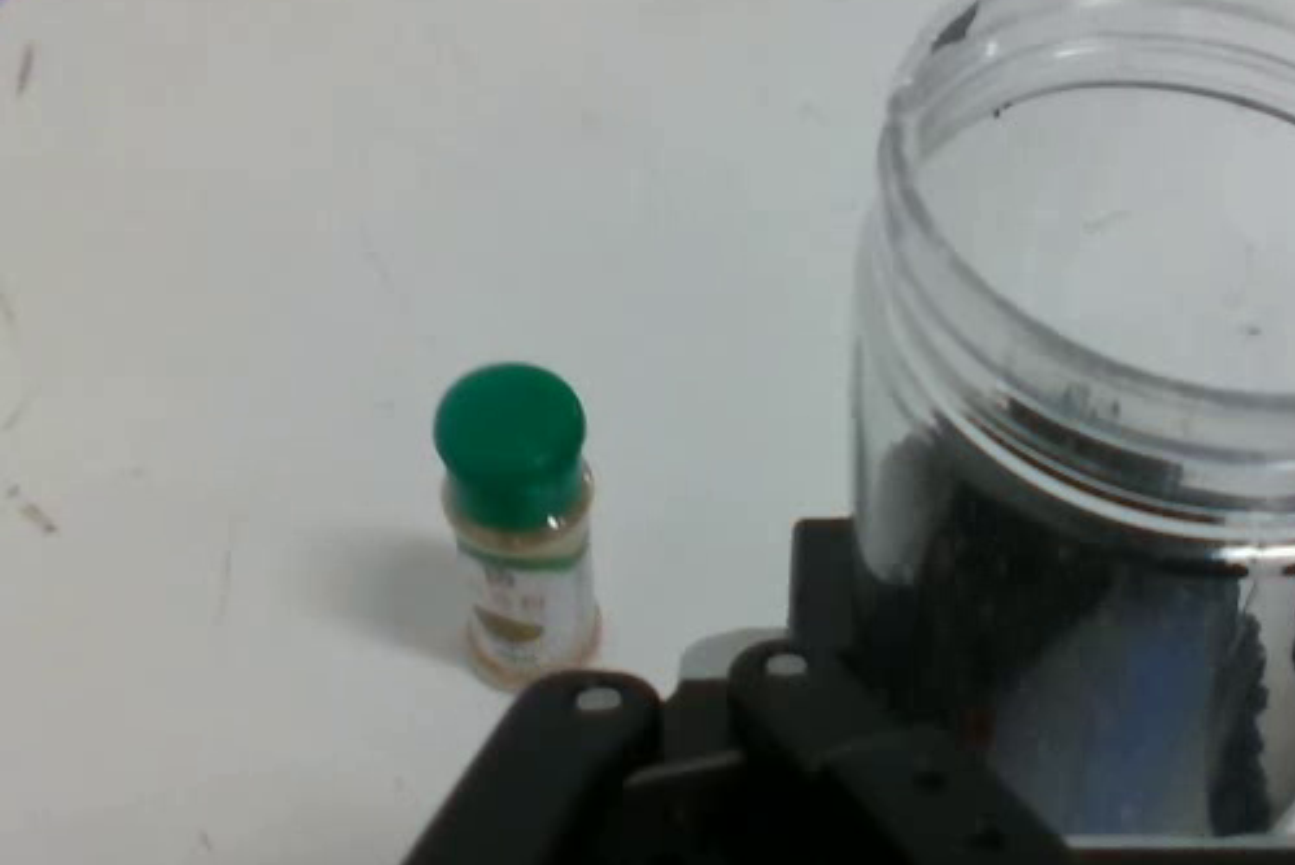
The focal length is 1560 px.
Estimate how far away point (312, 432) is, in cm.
50.5
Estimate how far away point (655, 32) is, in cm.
65.1
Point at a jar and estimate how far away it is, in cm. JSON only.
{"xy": [509, 429], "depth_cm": 37.9}
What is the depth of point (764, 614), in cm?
47.0
